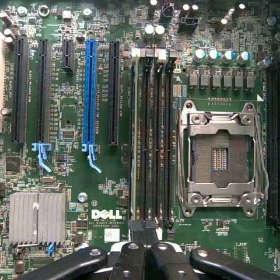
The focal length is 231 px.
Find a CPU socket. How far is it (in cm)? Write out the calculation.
Location: (220, 154)
Endpoints: (222, 206), (222, 112)
Size in pixels = 206 - 112 = 94 px
Actual size ≈ 8.4 cm
Depth = focal length * actual size / size in pixels = 231 * 8.4 / 94 = 20.6 cm
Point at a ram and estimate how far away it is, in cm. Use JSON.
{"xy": [135, 140], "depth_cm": 20.0}
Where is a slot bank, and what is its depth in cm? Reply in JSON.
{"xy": [158, 140], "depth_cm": 20.6}
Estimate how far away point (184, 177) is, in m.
0.205
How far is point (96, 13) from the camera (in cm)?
21.1
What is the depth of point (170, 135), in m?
0.207
